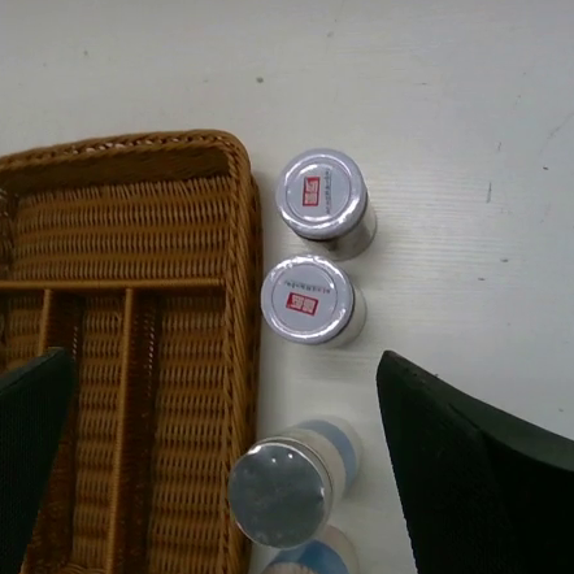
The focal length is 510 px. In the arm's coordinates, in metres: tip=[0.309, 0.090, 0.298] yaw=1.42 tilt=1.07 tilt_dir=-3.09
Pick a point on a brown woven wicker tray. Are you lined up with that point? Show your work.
Brown woven wicker tray: at (111, 249)
Where the gripper would land, going straight down: (353, 373)
Offset right in the image: about -0.229 m
Offset up in the image: about 0.117 m
Image right, in the arm's axes = (cos(yaw), sin(yaw)) = (cos(1.42), sin(1.42)) = (0.150, 0.989)
Image up, in the arm's axes = (-sin(yaw), cos(yaw)) = (-0.989, 0.150)
Move = offset right * image right + offset up * image up = -0.229 * (0.150, 0.989) + 0.117 * (-0.989, 0.150) = (-0.150, -0.209) m
Target = tip + move = (0.309, 0.090) + (-0.150, -0.209) = (0.159, -0.119) m
Distance to move = sqrt((-0.150)^2 + (-0.209)^2) = 0.257 m
Lined up (within 0.02 m)? 0.257 >= 0.02, so no
